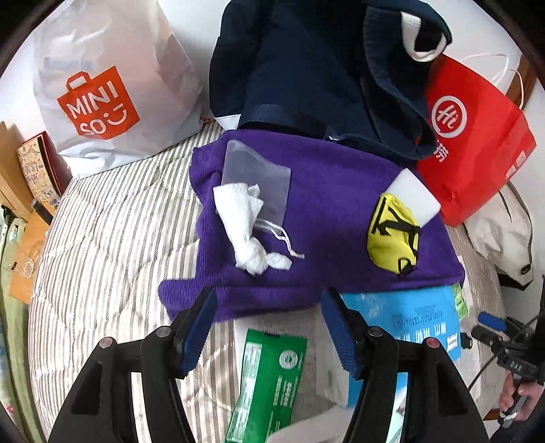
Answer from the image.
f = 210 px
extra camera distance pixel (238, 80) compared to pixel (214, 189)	6.4 cm
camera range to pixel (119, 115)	15.8 cm
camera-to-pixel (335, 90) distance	26.6 cm
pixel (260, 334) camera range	17.0 cm
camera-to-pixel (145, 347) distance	6.1 cm
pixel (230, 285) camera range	15.3 cm
